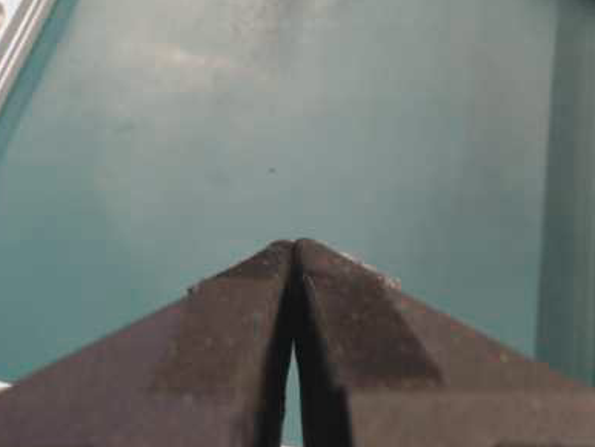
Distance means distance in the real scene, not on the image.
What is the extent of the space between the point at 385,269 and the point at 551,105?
115mm

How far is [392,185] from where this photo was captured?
38.2cm

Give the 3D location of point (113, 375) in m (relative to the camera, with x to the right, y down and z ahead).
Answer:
(-0.016, 0.014, 0.086)

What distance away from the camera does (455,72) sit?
422mm

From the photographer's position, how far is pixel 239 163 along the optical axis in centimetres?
38.1

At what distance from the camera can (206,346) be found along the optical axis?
9.4 cm

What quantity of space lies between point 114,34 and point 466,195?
163 millimetres

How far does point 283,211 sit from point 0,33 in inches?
5.06

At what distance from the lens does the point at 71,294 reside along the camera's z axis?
34.0 centimetres

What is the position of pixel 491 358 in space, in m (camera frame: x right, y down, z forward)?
(0.018, 0.012, 0.090)

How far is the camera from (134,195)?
367 mm

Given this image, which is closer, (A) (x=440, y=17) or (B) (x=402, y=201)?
(B) (x=402, y=201)

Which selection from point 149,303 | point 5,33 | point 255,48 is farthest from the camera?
point 255,48

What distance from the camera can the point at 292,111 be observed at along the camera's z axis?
400mm

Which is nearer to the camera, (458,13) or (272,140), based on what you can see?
(272,140)

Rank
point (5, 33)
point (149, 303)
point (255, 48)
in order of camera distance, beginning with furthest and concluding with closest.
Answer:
point (255, 48) → point (5, 33) → point (149, 303)

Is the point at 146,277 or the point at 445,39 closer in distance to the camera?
the point at 146,277

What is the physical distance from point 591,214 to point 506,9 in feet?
0.38

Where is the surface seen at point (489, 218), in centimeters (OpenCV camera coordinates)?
(7.4, -0.2, 37.8)

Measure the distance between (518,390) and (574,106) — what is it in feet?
1.17

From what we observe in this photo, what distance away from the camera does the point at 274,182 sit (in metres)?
0.38

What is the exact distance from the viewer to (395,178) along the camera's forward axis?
38.4cm

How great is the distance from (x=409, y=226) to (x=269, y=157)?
0.201ft
